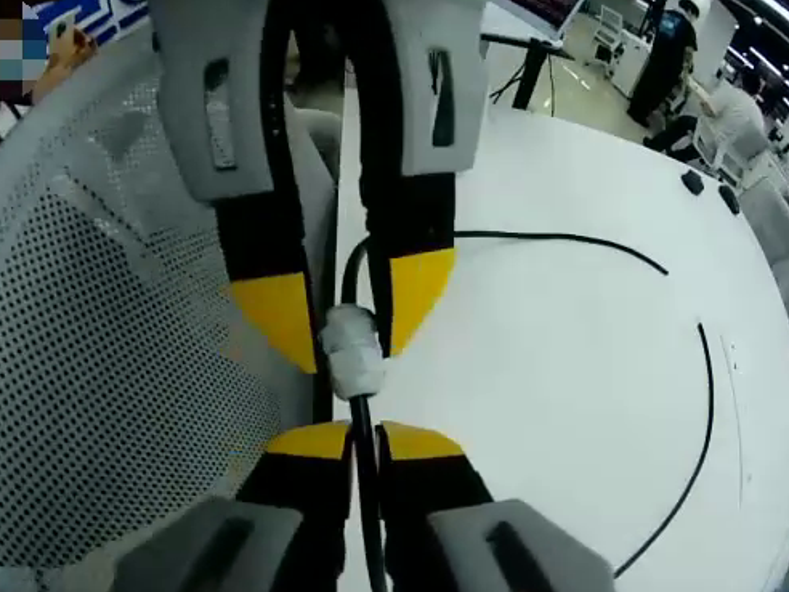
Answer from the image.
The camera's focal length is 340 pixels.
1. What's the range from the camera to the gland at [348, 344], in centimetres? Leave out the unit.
9.8
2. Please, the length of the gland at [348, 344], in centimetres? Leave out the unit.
2.8
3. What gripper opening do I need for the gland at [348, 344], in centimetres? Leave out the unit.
1.6
